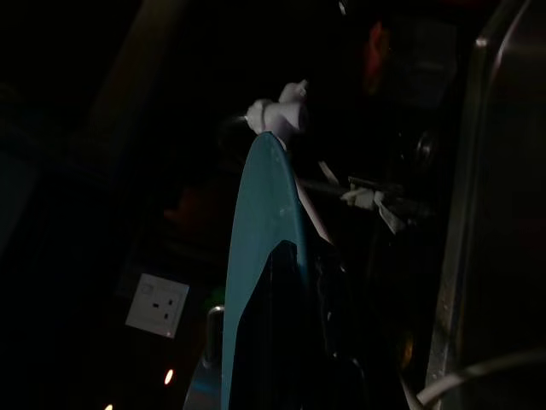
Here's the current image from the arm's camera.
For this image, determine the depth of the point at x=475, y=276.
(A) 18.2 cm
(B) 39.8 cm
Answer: (B)
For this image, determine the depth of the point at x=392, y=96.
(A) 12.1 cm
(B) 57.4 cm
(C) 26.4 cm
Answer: (B)
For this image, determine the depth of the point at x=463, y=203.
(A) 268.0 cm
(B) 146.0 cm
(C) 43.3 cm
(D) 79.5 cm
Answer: (C)
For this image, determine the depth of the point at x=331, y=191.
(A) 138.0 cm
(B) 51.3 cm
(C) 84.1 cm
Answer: (B)
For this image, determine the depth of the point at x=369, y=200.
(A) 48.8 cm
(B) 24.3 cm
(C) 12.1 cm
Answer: (A)
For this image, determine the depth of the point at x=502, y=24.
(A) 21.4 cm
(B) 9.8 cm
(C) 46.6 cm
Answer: (C)
